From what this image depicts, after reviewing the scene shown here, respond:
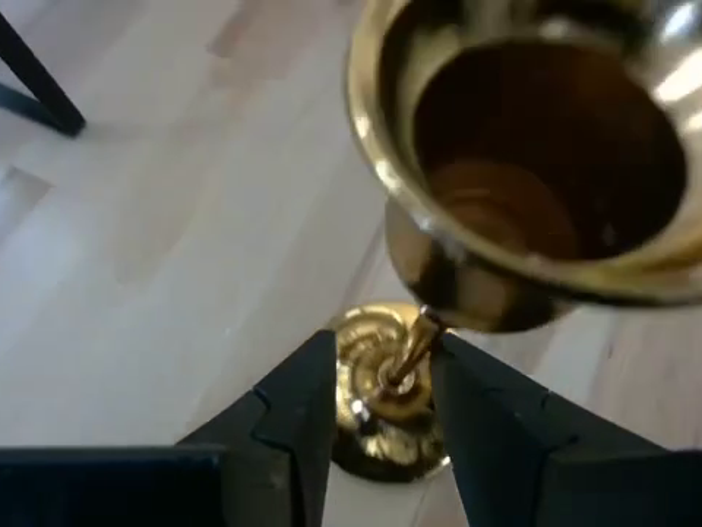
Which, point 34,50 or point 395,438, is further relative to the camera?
point 34,50

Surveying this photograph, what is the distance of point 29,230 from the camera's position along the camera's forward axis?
0.196 metres

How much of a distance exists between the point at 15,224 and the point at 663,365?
26.8 centimetres

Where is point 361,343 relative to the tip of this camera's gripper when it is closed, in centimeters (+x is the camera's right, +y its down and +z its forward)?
(-0.4, 0.9, 6.5)

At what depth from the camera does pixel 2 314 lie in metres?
0.183

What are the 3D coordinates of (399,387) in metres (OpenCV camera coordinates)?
(0.017, 0.044, 0.167)

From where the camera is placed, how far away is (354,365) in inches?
6.75

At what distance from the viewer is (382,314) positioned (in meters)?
0.180

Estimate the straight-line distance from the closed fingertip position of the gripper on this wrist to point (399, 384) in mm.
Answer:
62

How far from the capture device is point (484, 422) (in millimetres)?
76

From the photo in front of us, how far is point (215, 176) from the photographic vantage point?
0.679ft

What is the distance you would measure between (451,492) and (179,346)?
0.371 ft

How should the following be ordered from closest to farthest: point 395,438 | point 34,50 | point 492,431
point 492,431, point 395,438, point 34,50

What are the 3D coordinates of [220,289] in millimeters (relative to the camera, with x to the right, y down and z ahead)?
(-52, 10, 189)

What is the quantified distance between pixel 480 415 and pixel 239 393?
11.8cm

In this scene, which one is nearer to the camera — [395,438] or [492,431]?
[492,431]

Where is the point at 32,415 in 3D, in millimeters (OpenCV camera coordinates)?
(-117, 56, 170)

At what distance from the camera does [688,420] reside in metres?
0.175

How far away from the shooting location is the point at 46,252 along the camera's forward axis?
0.192 metres

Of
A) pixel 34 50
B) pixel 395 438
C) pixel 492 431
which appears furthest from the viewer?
pixel 34 50

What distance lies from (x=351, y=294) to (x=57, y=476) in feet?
0.511

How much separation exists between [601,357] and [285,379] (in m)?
0.150

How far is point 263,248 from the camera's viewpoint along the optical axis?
0.641 feet

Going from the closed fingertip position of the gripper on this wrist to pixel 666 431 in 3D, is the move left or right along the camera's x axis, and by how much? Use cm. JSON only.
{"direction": "right", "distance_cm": 10.7}

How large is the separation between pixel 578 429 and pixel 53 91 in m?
0.228

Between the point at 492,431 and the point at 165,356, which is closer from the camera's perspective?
the point at 492,431

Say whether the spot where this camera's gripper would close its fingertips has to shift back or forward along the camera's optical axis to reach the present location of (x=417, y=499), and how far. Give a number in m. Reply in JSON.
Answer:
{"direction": "forward", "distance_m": 0.054}
